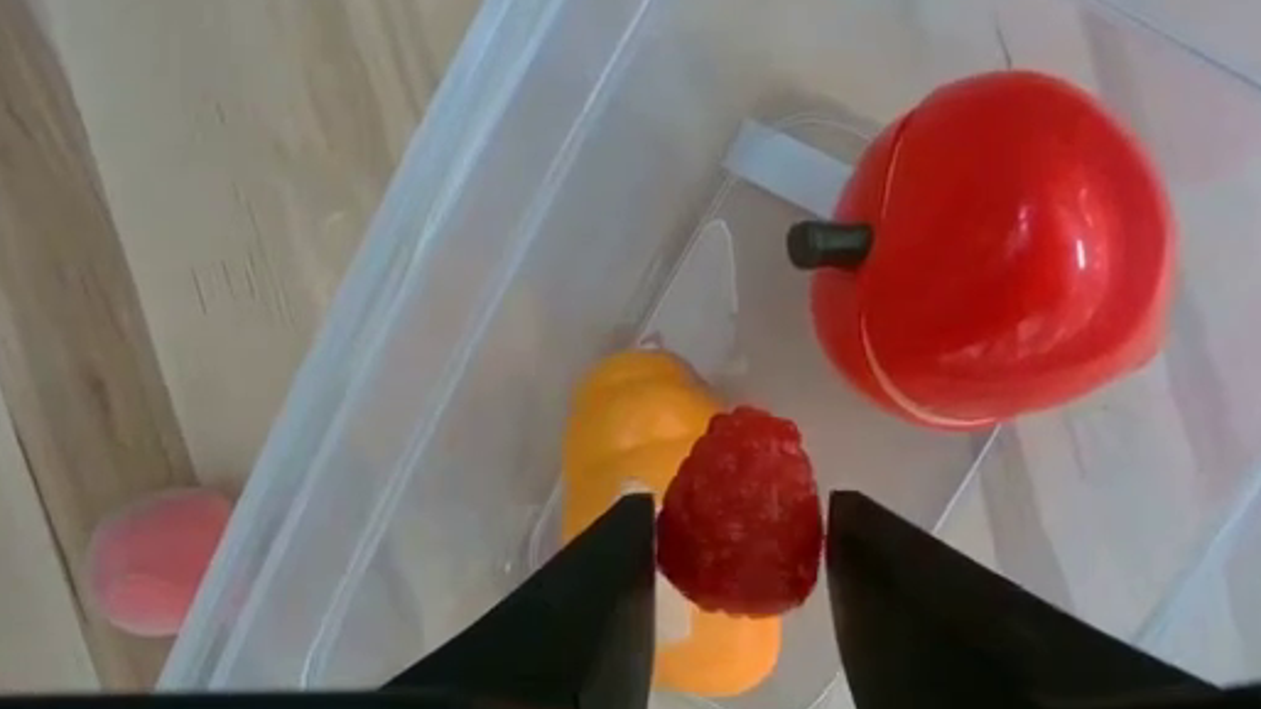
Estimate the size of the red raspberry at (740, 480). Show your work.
True span: about 2.7 cm
Opposite edges: (740, 408), (740, 614)
Span in the image = 614 - 408 = 206 px
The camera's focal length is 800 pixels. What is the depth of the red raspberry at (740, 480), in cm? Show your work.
Depth = focal length * true span / span in the image = 800 * 2.7 / 206 = 10.5 cm
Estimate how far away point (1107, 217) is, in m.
0.112
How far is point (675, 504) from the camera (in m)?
0.103
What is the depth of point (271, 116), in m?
0.182
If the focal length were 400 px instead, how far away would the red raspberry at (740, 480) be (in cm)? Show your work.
Depth = focal length * true span / span in the image = 400 * 2.7 / 206 = 5.2 cm
